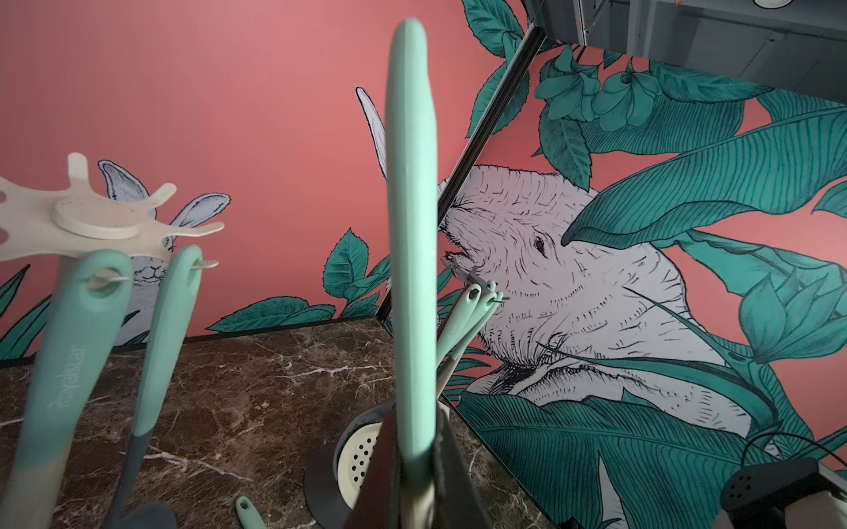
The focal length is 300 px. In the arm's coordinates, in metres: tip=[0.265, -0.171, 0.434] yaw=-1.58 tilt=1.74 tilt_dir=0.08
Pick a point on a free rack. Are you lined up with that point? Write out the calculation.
Free rack: pixel (96, 220)
Going straight down, the gripper lands: below the picture
Gap right in the picture ≈ -0.140 m
Gap up in the picture ≈ 0.042 m
Picture right, in the arm's axes = (cos(yaw), sin(yaw)) = (cos(-1.58), sin(-1.58)) = (-0.009, -1.000)
Picture up, in the arm's axes = (-sin(yaw), cos(yaw)) = (1.000, -0.009)
Move = gap right * picture right + gap up * picture up = -0.140 * (-0.009, -1.000) + 0.042 * (1.000, -0.009) = (0.043, 0.140) m
New position = tip + move = (0.265, -0.171) + (0.043, 0.140) = (0.308, -0.031) m
Distance to move = sqrt(0.043^2 + 0.140^2) = 0.146 m
Lined up (within 0.02 m)? 0.146 >= 0.02, so no
